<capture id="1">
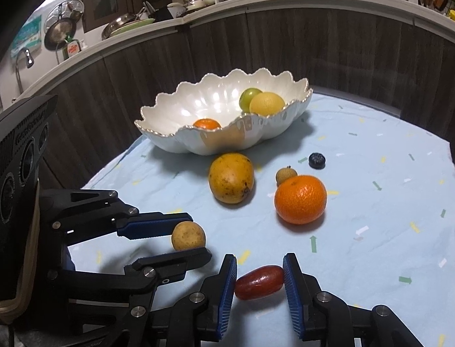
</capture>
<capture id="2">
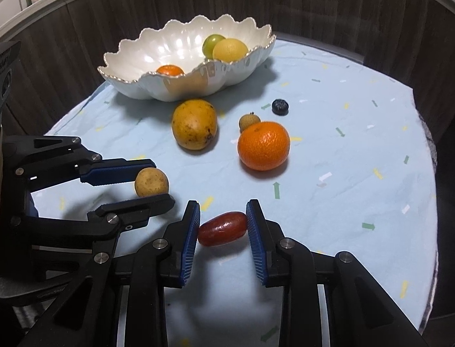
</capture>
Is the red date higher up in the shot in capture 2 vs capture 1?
yes
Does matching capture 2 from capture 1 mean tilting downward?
yes
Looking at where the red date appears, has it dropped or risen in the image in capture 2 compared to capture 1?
risen
